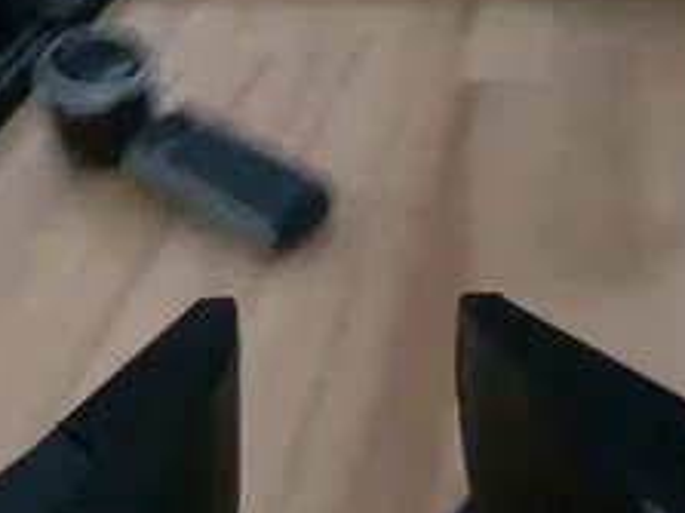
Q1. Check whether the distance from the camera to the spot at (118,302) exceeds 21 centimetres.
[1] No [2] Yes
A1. 2

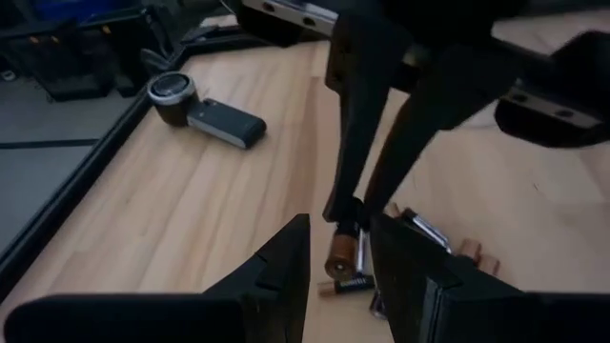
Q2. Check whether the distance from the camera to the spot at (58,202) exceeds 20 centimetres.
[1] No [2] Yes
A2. 2

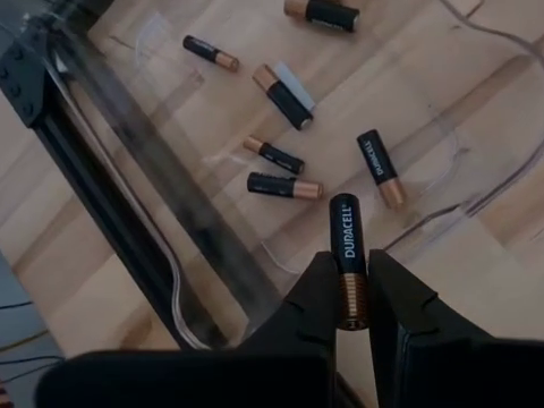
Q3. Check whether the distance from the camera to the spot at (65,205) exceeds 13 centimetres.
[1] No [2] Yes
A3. 2

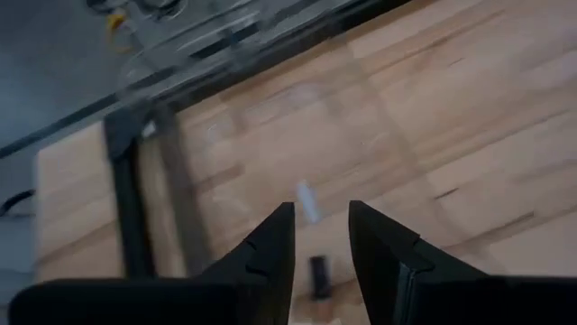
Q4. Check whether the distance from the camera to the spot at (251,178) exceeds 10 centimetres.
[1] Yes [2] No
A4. 1

